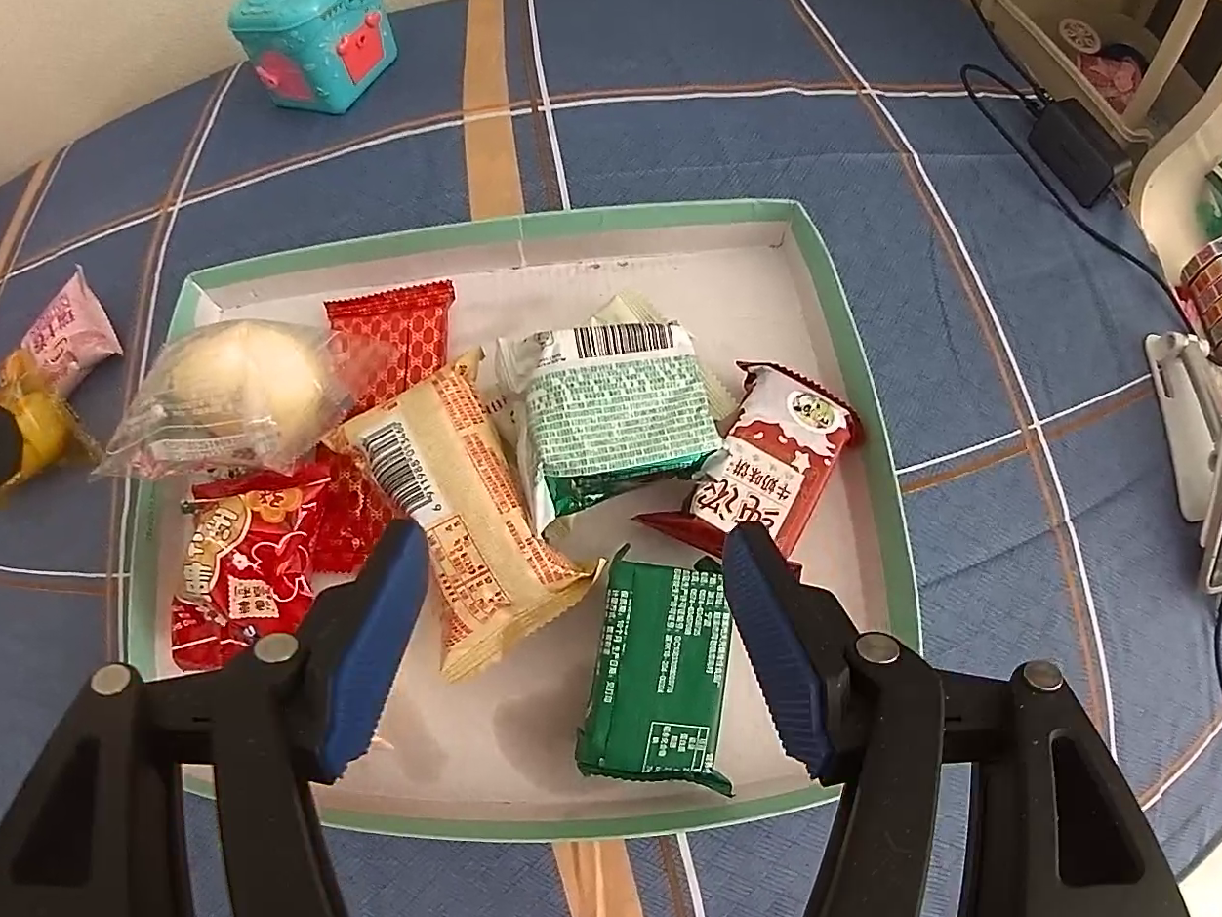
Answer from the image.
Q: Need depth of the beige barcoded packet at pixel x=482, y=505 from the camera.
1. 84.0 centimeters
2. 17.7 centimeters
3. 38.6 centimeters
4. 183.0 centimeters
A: 2
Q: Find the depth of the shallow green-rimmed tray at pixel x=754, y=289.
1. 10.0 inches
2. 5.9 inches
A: 1
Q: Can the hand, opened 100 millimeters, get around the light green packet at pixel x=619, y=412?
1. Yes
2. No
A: 1
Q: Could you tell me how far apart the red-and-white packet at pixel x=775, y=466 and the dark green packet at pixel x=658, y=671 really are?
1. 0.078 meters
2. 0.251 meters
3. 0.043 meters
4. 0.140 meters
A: 1
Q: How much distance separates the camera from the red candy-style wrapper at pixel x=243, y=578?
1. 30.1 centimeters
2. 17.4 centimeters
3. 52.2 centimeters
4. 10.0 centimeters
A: 2
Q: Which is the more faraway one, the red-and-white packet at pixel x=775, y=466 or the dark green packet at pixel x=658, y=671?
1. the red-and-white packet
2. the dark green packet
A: 1
